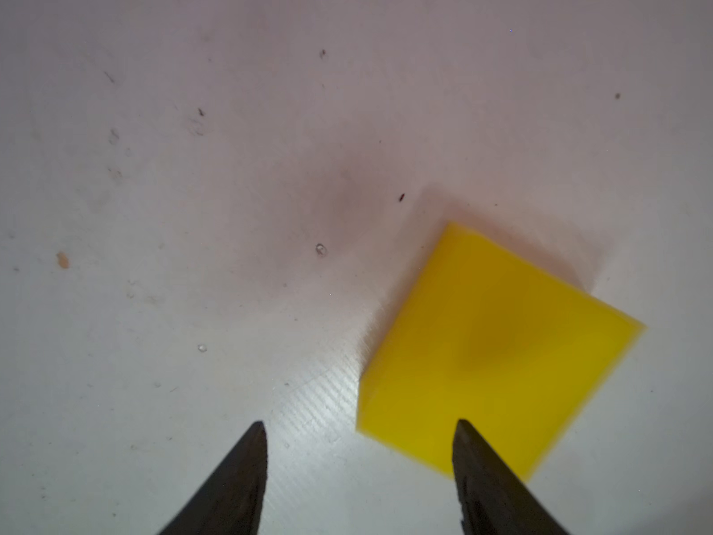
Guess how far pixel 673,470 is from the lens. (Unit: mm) ~144 millimetres
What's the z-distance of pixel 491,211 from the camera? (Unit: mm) ~123 millimetres
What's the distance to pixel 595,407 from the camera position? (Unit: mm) ~139 millimetres
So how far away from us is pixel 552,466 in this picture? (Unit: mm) ~149 millimetres
